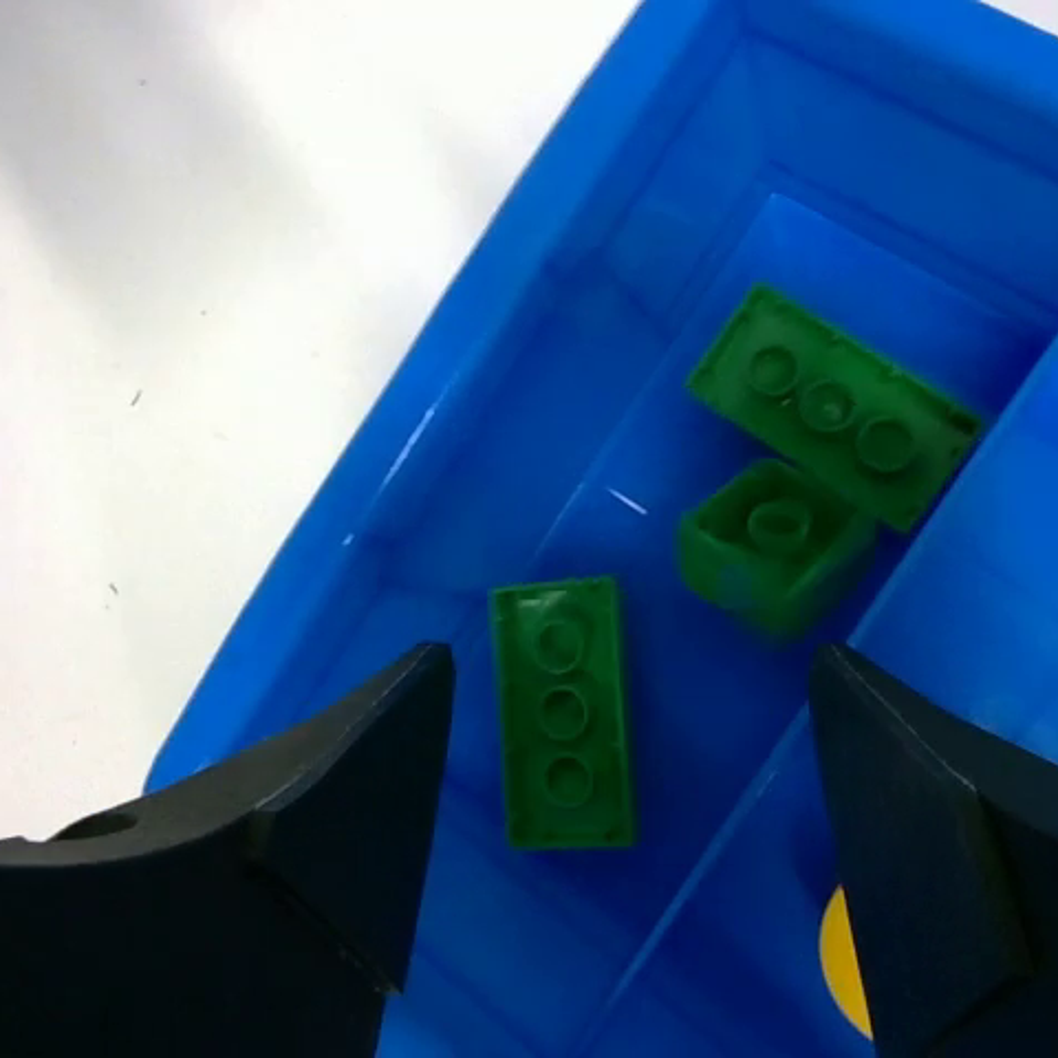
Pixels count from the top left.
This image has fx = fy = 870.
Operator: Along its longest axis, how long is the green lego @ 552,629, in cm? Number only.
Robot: 6.2
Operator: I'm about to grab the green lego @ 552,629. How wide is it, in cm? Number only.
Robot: 3.0
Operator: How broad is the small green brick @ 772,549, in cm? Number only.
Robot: 3.8
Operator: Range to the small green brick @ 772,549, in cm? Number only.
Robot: 18.4
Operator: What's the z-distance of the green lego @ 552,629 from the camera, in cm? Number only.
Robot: 21.2
